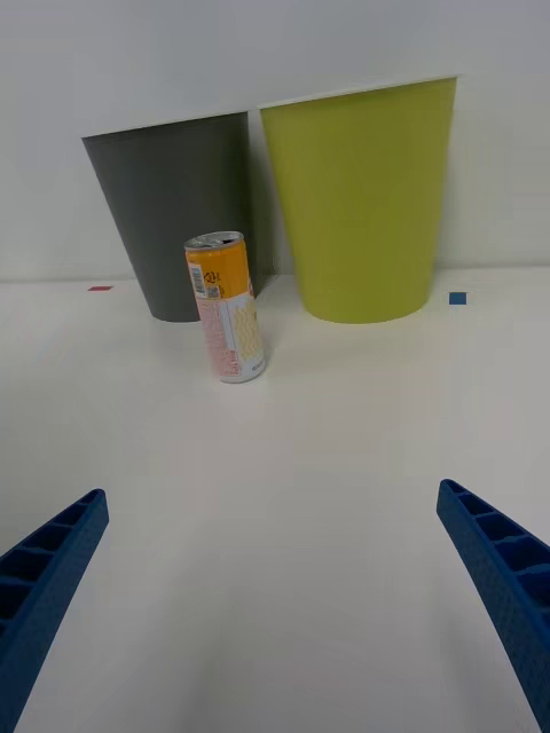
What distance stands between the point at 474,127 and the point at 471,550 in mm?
551

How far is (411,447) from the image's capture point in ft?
1.059

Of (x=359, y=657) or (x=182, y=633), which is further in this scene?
(x=182, y=633)

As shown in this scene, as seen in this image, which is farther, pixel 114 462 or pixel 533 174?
pixel 533 174

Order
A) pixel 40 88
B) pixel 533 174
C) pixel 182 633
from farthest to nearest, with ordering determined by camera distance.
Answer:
1. pixel 40 88
2. pixel 533 174
3. pixel 182 633

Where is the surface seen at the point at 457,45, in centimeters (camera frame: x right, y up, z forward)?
(20.0, 35.0, 48.3)

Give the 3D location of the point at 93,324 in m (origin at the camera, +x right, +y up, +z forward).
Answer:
(-0.250, 0.060, 0.621)

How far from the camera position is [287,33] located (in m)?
0.519

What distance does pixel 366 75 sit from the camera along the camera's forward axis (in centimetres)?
52.1

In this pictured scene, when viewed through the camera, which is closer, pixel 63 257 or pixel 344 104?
pixel 344 104

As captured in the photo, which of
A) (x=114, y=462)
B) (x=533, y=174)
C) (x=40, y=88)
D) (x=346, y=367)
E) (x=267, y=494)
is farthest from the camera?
(x=40, y=88)

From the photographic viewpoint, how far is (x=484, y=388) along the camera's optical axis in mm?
371

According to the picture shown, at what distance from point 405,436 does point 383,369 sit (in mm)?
99

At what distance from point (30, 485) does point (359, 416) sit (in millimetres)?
263

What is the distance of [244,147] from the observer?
0.520m

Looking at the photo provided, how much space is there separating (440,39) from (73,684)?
2.102 ft

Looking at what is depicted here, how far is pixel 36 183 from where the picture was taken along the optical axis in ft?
2.383

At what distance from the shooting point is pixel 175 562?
0.871 feet

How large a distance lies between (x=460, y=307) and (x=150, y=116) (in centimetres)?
48.5

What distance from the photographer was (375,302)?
496mm

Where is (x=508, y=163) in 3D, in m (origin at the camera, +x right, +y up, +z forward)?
(0.282, 0.246, 0.535)

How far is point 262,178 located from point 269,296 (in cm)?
16.5

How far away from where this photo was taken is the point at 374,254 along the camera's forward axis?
1.515ft
